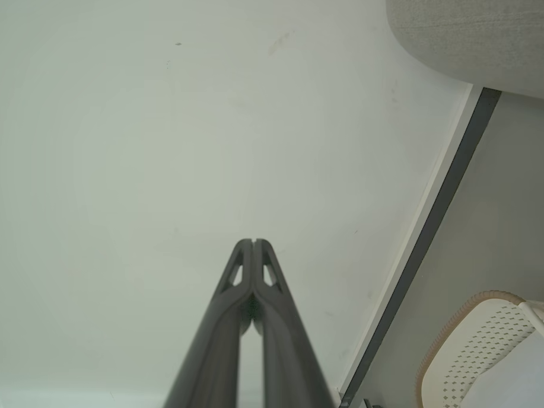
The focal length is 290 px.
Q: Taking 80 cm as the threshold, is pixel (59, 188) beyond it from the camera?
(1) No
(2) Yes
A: (1) No
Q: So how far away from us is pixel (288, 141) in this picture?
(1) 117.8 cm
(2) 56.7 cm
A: (2) 56.7 cm
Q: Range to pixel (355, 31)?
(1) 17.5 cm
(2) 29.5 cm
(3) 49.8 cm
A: (3) 49.8 cm
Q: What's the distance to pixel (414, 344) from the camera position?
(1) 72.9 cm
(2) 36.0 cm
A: (1) 72.9 cm
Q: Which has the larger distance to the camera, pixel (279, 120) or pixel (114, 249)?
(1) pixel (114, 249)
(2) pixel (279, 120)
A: (1) pixel (114, 249)
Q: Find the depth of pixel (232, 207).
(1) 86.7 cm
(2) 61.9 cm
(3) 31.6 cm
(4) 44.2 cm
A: (2) 61.9 cm
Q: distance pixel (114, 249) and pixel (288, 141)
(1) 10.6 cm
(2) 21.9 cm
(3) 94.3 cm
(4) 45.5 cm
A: (4) 45.5 cm
